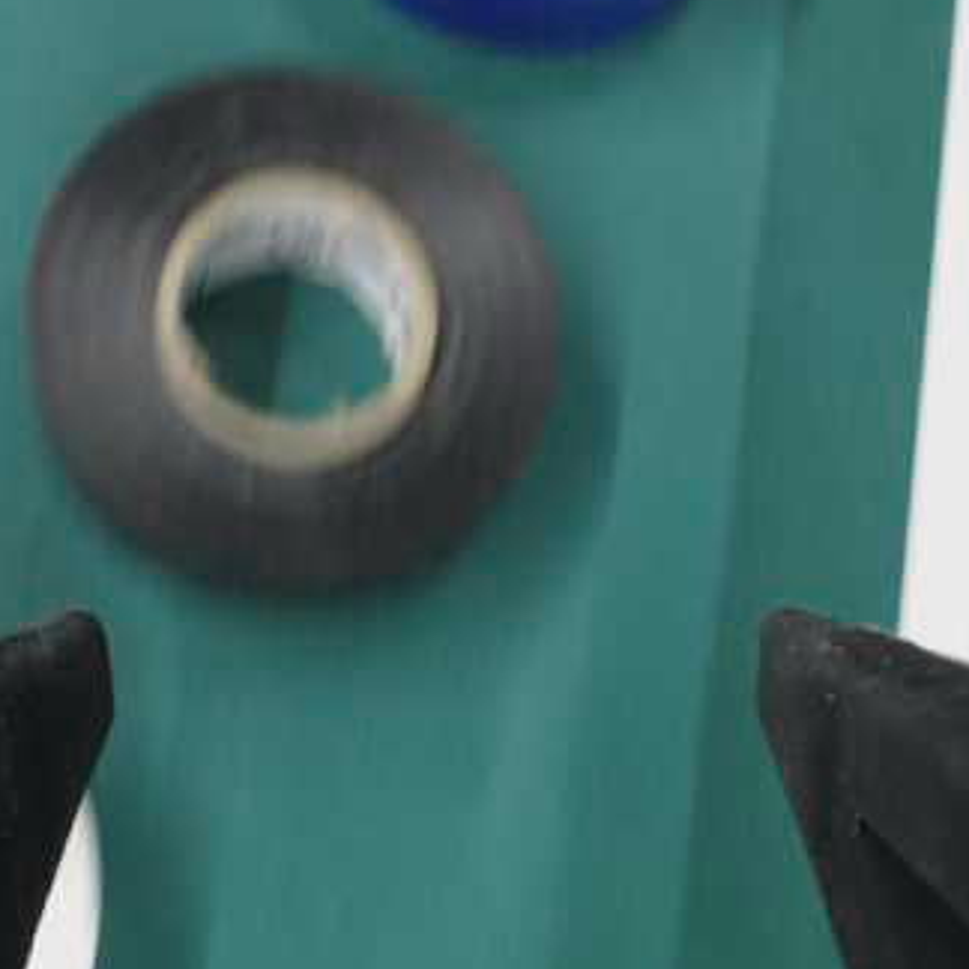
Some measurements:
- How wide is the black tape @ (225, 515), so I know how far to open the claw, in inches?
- around 3 inches
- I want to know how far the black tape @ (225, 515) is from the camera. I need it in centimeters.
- around 25 centimeters
